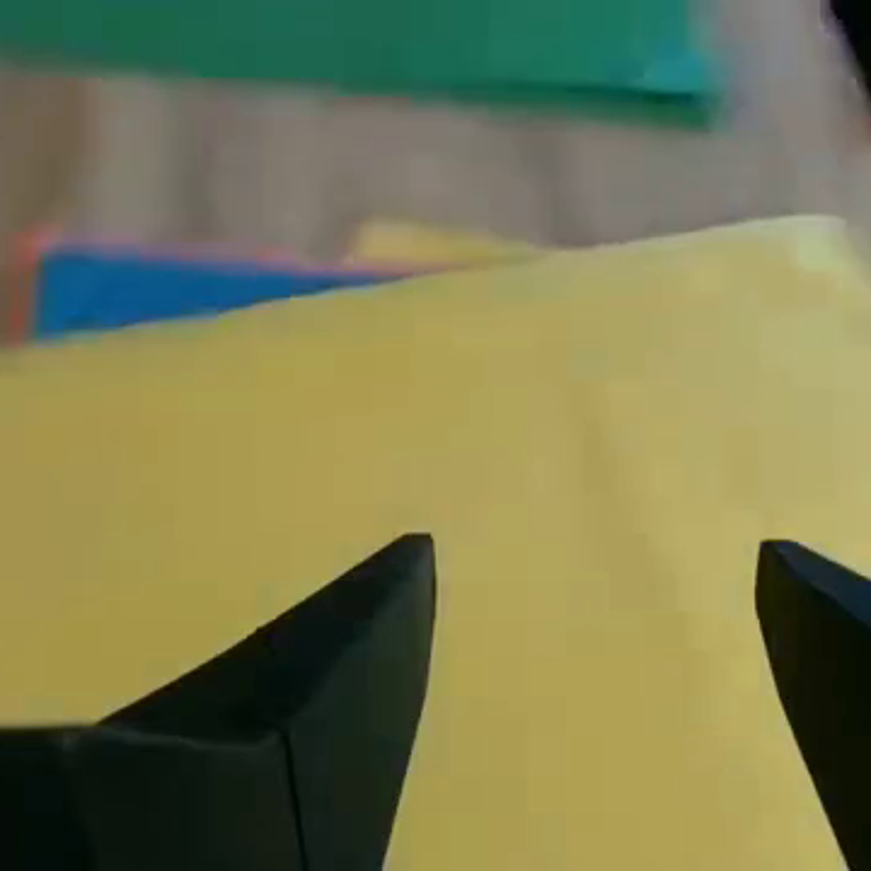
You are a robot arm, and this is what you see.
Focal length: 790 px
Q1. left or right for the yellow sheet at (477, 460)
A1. Left.

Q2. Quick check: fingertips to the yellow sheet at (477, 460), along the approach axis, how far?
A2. ~10.0 cm.

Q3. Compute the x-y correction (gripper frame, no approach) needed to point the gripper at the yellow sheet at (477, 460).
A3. Left: 2.4 cm; down: 2.4 cm.

